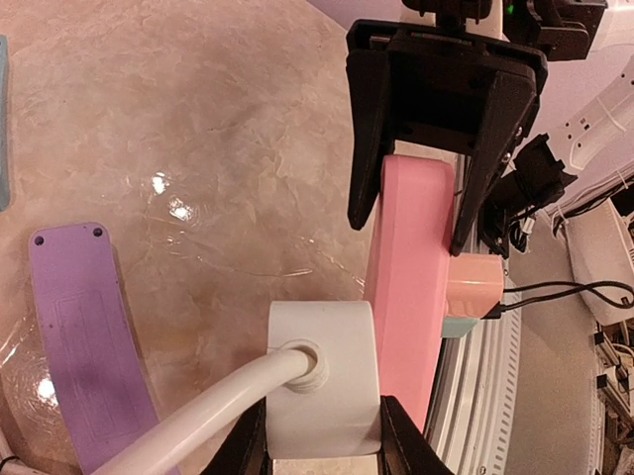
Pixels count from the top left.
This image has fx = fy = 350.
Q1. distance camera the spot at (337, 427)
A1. Roughly 8.1 cm from the viewpoint.

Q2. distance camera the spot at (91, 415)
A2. Roughly 13.2 cm from the viewpoint.

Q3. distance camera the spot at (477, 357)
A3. Roughly 34.8 cm from the viewpoint.

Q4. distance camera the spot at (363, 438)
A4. Roughly 8.1 cm from the viewpoint.

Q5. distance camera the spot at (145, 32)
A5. Roughly 29.3 cm from the viewpoint.

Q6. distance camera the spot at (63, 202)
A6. Roughly 19.3 cm from the viewpoint.

